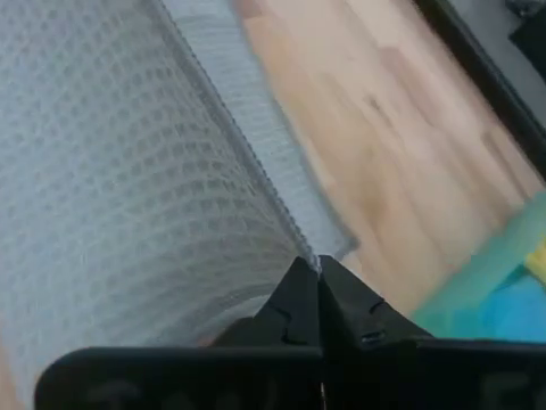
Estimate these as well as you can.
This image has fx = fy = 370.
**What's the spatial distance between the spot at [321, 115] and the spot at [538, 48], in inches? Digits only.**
109

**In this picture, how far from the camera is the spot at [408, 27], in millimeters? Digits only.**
373

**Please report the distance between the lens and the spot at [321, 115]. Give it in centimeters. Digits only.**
28

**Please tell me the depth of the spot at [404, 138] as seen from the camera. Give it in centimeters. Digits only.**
31

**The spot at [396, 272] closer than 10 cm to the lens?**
no

